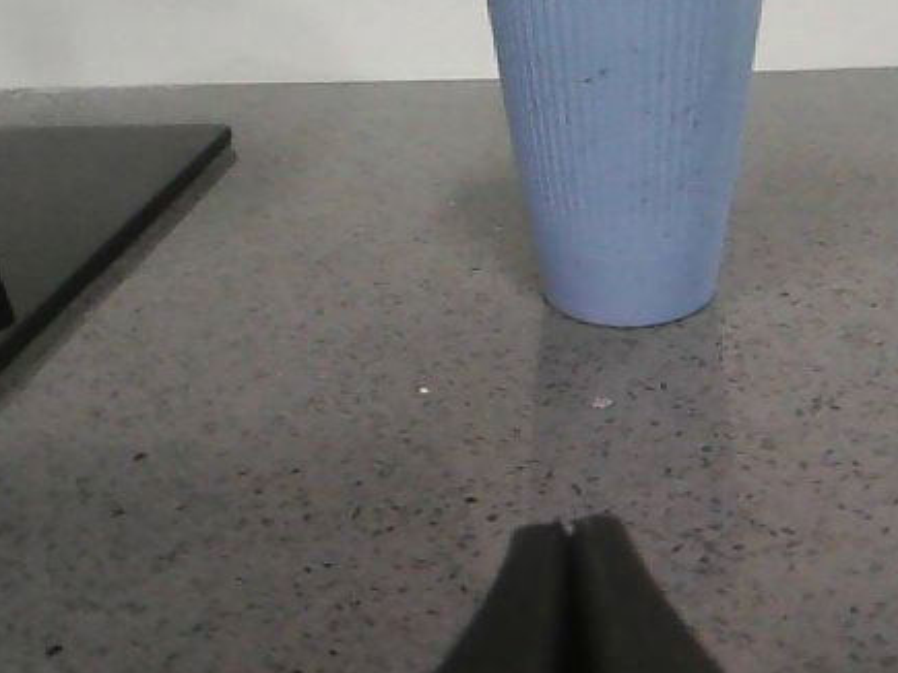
> Which way, and how far, should the hand shift sideways to be centered on the pale blue ribbed cup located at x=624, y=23 in m?
Looks like 0.013 meters right.
> what depth is the pale blue ribbed cup at
Report lengths in m.
The depth is 0.250 meters.
